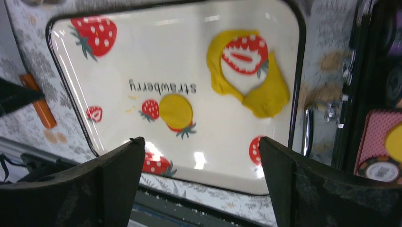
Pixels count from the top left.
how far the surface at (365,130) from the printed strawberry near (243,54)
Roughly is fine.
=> 14 cm
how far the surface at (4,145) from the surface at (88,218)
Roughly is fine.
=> 70 cm
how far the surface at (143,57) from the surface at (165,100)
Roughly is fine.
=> 7 cm
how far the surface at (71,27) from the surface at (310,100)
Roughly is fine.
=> 34 cm
